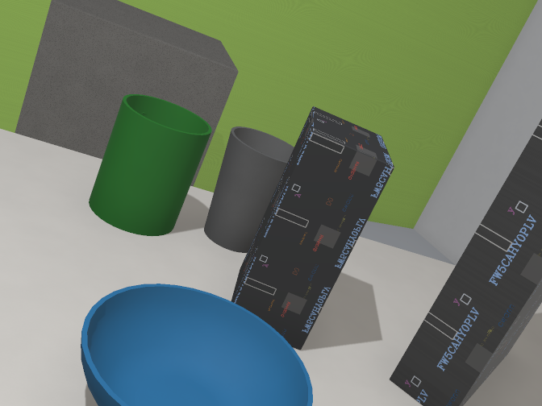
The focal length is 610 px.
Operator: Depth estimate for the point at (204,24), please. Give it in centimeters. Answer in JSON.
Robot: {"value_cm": 283.1}
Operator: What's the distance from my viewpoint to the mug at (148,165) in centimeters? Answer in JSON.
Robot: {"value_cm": 53.0}
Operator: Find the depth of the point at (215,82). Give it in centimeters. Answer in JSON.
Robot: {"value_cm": 165.2}
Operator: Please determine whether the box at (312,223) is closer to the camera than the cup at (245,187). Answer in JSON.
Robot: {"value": true}
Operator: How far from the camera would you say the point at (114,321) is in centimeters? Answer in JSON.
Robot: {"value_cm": 38.4}
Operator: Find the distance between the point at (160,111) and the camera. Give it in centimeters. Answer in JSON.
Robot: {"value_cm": 59.2}
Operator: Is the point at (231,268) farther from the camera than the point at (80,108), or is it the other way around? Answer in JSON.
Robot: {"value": "point at (80,108)"}
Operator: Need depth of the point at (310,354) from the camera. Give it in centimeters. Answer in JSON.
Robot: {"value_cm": 49.2}
